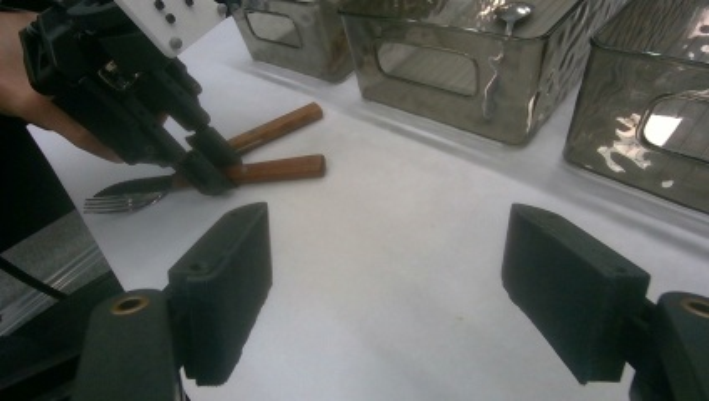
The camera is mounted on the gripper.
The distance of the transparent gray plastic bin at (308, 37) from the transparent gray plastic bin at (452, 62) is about 150 mm.
